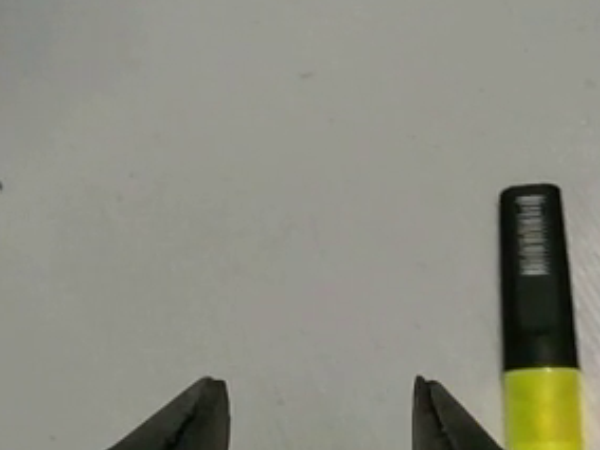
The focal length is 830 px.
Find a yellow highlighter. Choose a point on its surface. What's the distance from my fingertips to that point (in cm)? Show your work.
Where the fingertips would meet: pixel (318, 400), depth ≈ 14.9 cm
Yellow highlighter: pixel (544, 381), depth ≈ 29.5 cm
Ahead = object depth − fingertip depth = 29.5 − 14.9 = 14.6 cm
Right of the fingertips ≈ 7.4 cm
Down from the fingertips ≈ 0.9 cm
Straight-line distance = √(ahead² + right² + down²) = √(14.6² + 7.4² + 0.9²) = 16.4 cm
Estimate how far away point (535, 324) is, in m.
0.30
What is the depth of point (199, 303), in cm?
35.2
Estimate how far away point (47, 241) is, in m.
0.38
